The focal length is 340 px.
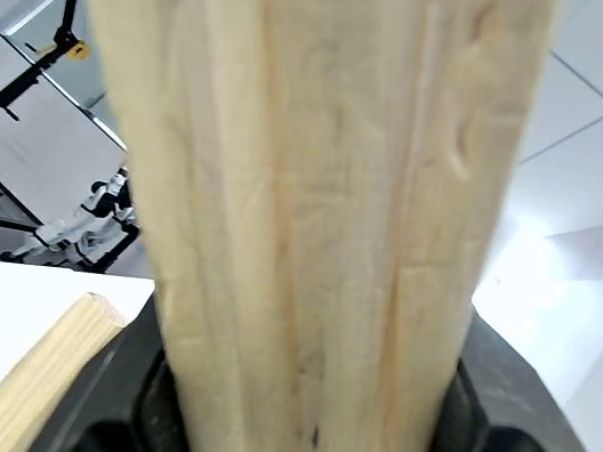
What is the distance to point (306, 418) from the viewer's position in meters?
0.06

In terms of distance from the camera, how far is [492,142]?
1.78 inches

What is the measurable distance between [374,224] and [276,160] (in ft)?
0.05

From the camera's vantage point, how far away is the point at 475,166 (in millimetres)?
46

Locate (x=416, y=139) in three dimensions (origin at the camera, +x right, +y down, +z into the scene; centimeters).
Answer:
(1.5, -1.1, 4.5)

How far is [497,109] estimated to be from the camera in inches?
1.72

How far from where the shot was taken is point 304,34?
4.1cm

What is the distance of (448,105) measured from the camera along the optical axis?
0.04 meters

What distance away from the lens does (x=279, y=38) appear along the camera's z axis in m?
0.04

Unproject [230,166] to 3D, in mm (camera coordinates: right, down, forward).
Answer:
(-9, -8, 47)

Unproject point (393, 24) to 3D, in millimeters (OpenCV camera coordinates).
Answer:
(11, -23, 40)

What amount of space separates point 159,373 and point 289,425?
0.02 metres

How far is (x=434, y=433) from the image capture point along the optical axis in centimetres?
6.0

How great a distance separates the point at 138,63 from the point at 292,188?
2.4cm

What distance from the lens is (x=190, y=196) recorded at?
0.05 metres
